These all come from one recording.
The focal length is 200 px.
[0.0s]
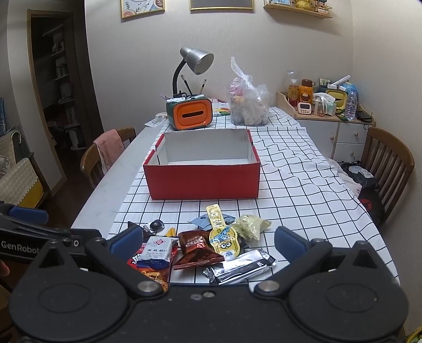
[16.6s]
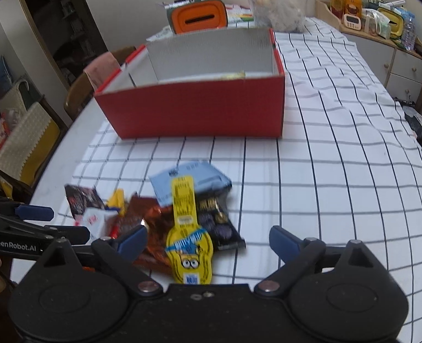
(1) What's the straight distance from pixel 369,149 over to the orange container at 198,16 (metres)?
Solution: 0.62 m
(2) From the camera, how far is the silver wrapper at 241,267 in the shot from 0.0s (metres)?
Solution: 0.32 m
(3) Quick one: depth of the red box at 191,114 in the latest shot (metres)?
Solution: 0.27 m
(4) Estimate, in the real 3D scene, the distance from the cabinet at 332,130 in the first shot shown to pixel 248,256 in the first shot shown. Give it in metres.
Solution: 0.99 m
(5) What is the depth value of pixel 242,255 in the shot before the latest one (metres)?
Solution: 0.35 m
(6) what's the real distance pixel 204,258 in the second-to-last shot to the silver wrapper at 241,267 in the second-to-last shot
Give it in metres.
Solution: 0.07 m
